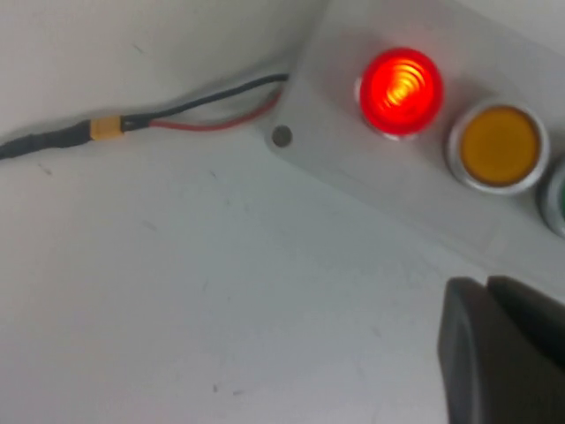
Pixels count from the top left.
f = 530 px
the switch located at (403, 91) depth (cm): 17.9
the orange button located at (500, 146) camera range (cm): 18.4
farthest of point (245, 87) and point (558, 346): point (245, 87)
